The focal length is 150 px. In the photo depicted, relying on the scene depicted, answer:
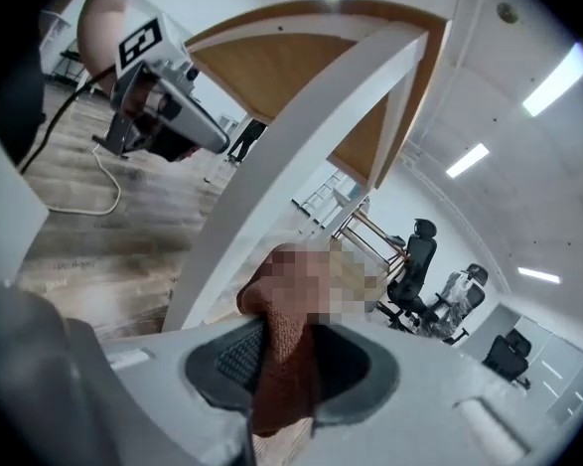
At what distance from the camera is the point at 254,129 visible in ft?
8.11

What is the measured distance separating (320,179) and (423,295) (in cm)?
422.7

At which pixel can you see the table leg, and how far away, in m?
(294, 150), 0.119 m

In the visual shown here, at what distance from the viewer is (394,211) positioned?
131.96 inches

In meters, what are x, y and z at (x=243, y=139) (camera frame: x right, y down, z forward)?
(-0.931, -1.819, 2.594)

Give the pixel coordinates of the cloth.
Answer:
(285, 354)

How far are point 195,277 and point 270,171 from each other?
16.4 centimetres

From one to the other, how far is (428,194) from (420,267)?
3.42m

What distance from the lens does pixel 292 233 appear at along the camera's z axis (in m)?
1.74

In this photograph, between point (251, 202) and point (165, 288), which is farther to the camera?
point (165, 288)

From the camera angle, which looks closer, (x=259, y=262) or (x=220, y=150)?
(x=220, y=150)

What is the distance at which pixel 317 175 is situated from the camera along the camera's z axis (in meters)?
4.17

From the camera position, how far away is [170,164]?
0.95 metres

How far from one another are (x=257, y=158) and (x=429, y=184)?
440.7cm

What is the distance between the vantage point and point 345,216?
0.76 m

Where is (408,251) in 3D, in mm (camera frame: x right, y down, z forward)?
(1181, 184, 1269)

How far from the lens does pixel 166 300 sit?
0.32 meters

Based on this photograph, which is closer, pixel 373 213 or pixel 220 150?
pixel 220 150

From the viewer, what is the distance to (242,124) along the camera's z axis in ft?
3.46
